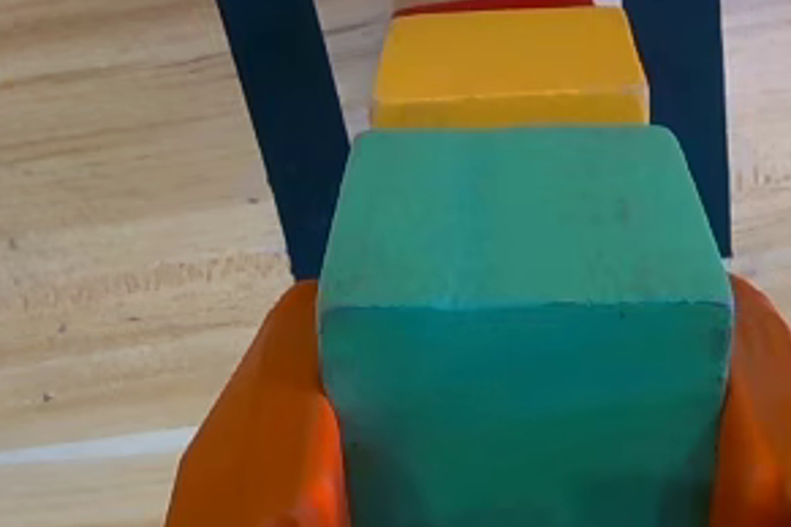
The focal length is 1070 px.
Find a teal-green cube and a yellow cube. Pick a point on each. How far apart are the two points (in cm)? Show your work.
Teal-green cube: at (523, 308), depth ≈ 11.1 cm
Yellow cube: at (553, 63), depth ≈ 15.6 cm
Offset in the image plane ≈ 3.4 cm
Depth offset = 15.6 - 11.1 = 4.5 cm
Total distance = √(offset in the image plane² + depth offset²) = √(3.4² + 4.5²) = 5.6 cm
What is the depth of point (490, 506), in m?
0.122
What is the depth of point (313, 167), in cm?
23.8
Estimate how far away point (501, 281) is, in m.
0.114
